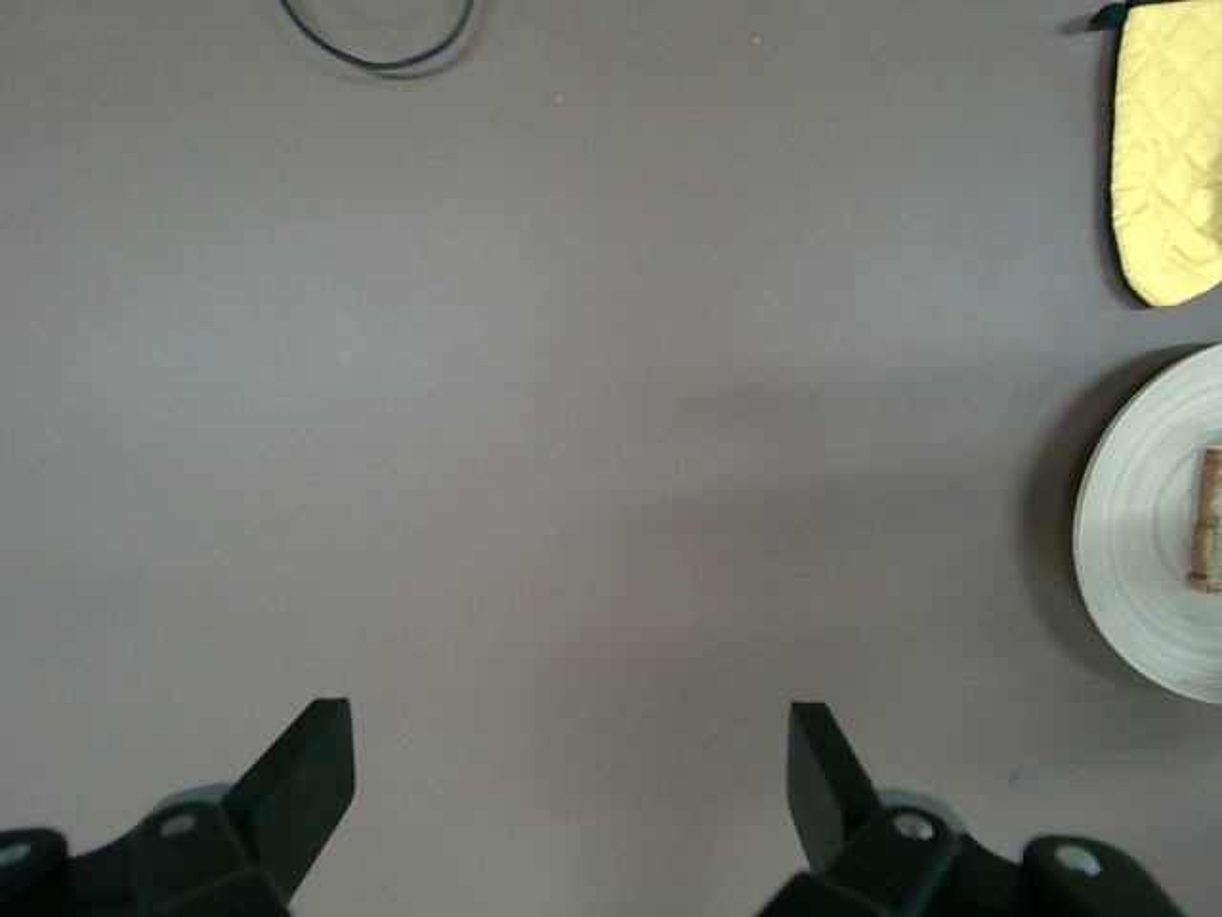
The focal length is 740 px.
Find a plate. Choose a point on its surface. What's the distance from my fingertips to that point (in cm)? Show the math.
Where the fingertips would meet: pixel (570, 746), depth ≈ 16.4 cm
Plate: pixel (1135, 516), depth ≈ 60.7 cm
Ahead = object depth - fingertip depth = 60.7 - 16.4 = 44.3 cm
Right of the fingertips ≈ 43.9 cm
Down from the fingertips ≈ -2.1 cm
Distance = sqrt(ahead^2 + right^2 + down^2) = sqrt(44.3^2 + 43.9^2 + (-2.1)^2) = 62.4 cm
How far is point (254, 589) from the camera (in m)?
0.588
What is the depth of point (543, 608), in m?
0.604
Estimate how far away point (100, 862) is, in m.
0.105
